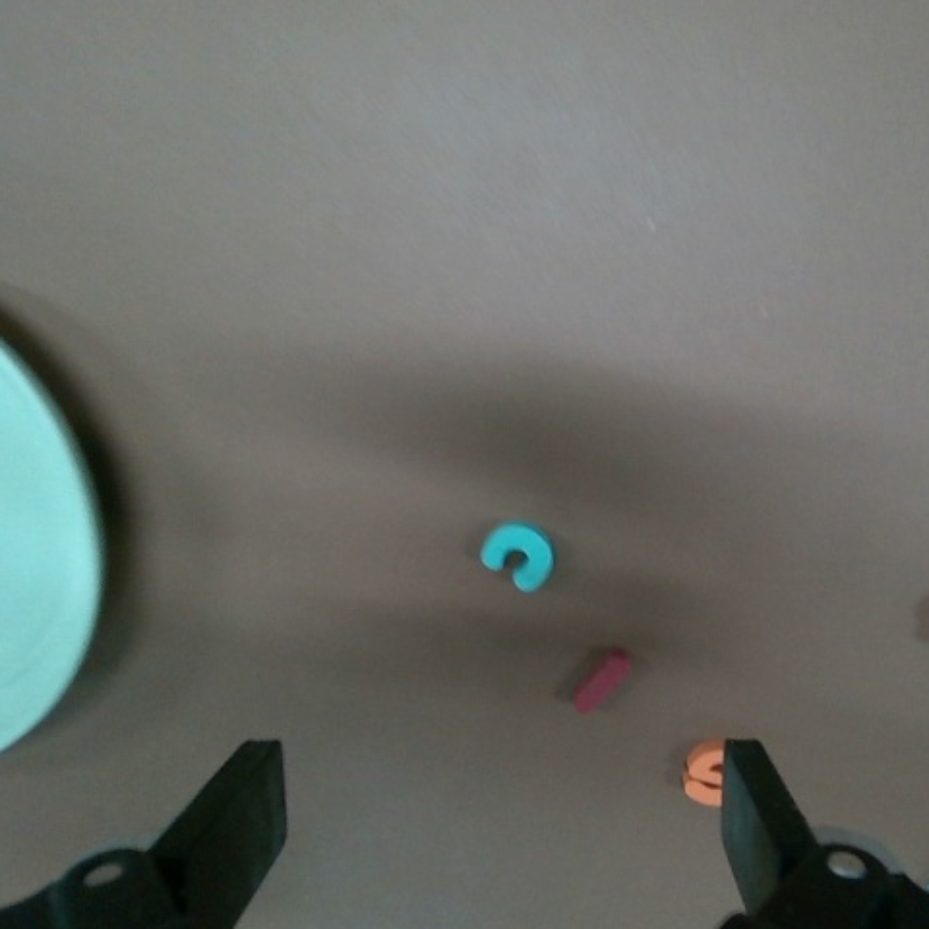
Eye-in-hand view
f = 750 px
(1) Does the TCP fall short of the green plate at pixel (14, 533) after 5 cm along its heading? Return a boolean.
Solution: true
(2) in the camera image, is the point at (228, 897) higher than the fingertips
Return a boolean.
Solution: False.
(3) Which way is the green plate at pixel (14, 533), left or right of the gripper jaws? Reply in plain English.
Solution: With the gripper as reference, the green plate at pixel (14, 533) sits to the left.
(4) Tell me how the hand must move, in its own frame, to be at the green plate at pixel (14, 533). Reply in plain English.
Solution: In the end effector's own frame, reaching the green plate at pixel (14, 533) takes a move of 18.5 cm to the left, 3.1 cm up and 10.9 cm forward.
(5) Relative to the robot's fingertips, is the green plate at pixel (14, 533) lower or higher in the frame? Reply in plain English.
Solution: In the frame, the green plate at pixel (14, 533) appears higher than the robot's fingertips.
